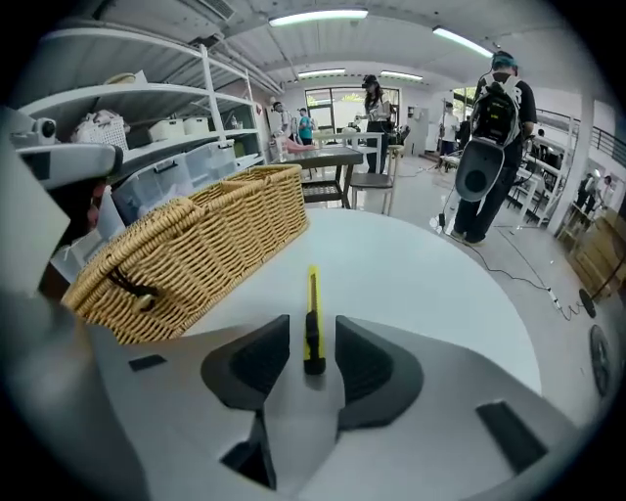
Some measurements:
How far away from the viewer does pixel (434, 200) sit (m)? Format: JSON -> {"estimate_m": 1.739}
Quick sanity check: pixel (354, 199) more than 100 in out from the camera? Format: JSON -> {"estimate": false}
